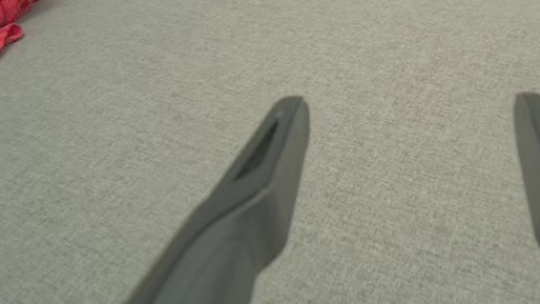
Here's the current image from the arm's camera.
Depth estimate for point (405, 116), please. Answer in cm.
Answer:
27.3 cm
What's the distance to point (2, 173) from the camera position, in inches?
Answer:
12.9 in
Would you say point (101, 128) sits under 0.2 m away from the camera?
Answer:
no
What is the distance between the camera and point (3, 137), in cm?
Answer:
35.4 cm
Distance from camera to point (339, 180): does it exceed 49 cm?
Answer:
no
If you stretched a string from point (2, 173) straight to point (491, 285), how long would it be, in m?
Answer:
0.267 m
